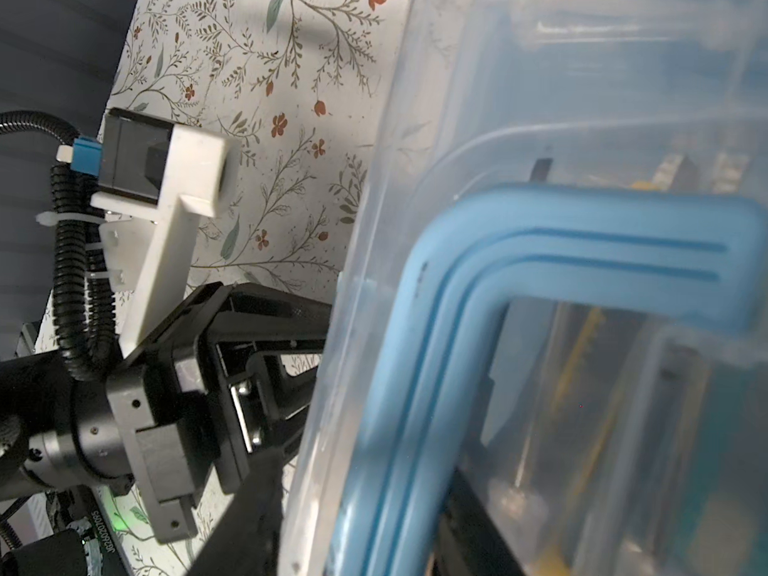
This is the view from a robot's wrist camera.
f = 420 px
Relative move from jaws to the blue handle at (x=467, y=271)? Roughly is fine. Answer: right by 21 mm / up by 47 mm / forward by 5 mm
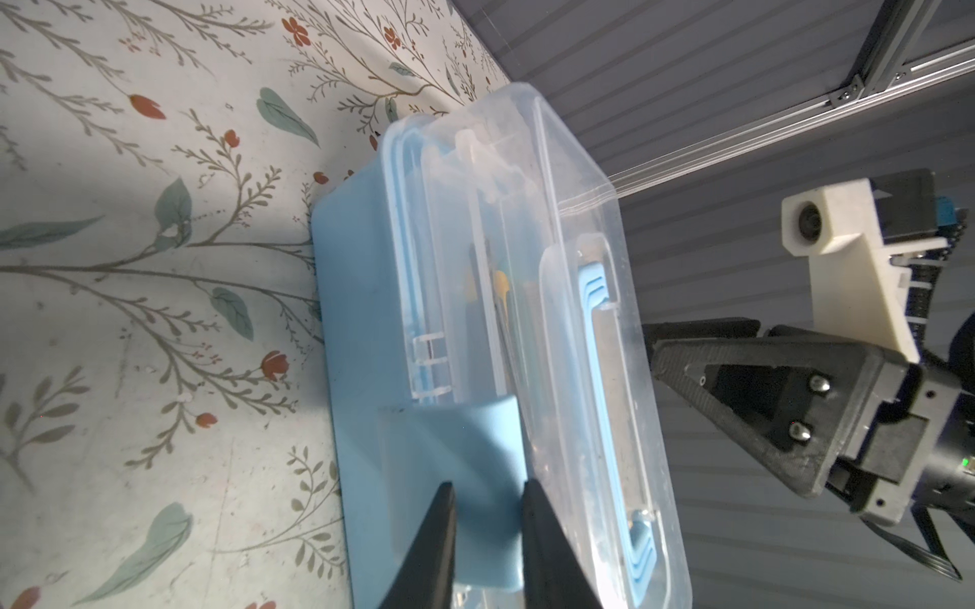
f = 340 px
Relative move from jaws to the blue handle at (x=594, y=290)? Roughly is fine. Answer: right by 48 mm / up by 26 mm / forward by 74 mm
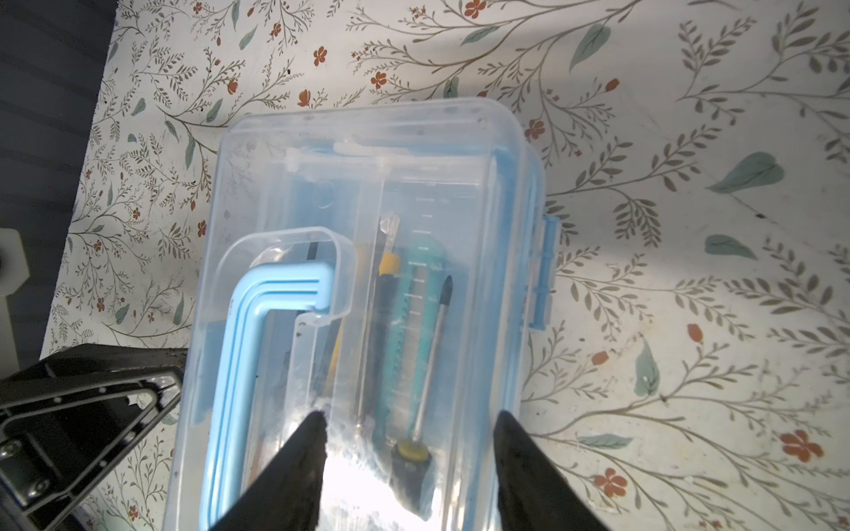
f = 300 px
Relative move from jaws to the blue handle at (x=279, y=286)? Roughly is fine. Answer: left by 52 mm / up by 22 mm / forward by 44 mm
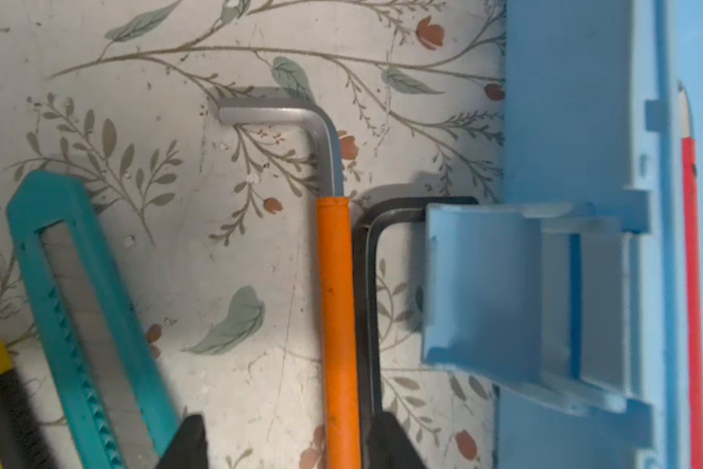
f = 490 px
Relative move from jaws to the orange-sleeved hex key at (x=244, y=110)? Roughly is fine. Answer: left by 12 mm / up by 29 mm / forward by 94 mm
